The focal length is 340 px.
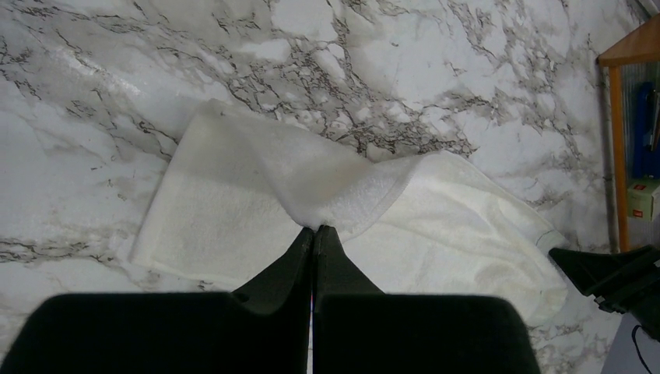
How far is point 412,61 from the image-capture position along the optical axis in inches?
13.05

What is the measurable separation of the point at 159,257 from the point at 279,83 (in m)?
0.169

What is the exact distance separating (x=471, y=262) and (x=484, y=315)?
0.440 meters

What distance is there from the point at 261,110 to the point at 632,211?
0.637 meters

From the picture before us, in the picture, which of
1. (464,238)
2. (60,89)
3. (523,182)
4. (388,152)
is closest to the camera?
(60,89)

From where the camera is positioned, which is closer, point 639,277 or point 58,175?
point 58,175

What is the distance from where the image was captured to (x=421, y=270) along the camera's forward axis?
0.397m

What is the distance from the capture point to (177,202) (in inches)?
10.31

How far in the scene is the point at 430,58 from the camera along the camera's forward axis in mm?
341

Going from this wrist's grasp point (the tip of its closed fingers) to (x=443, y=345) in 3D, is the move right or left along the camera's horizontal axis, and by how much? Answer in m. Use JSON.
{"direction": "right", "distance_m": 0.017}

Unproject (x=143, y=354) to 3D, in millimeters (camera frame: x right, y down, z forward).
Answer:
(-17, 15, 30)

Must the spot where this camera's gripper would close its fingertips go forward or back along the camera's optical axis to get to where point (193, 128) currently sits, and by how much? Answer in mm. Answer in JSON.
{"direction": "forward", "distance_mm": 106}

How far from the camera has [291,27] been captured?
27.3 centimetres

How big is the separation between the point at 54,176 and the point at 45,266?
64mm

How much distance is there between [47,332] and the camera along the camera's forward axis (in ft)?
0.102

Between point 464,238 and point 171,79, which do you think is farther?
point 464,238

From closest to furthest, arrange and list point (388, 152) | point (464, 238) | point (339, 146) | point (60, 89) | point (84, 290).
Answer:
point (60, 89) < point (84, 290) < point (339, 146) < point (388, 152) < point (464, 238)

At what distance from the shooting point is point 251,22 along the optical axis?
0.849ft

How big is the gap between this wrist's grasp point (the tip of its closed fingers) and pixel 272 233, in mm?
162

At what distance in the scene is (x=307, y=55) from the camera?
0.930ft

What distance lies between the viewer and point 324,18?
0.929 ft

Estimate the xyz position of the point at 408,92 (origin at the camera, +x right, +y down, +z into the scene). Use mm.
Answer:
(76, -99, 338)

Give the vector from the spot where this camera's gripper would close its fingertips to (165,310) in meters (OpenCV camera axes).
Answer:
(-0.009, -0.007, -0.117)

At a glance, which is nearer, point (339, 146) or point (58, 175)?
point (58, 175)

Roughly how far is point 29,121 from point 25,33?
5.2 cm

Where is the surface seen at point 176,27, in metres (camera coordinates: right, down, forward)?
(-0.111, -0.116, 0.237)

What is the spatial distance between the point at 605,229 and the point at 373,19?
0.567 m
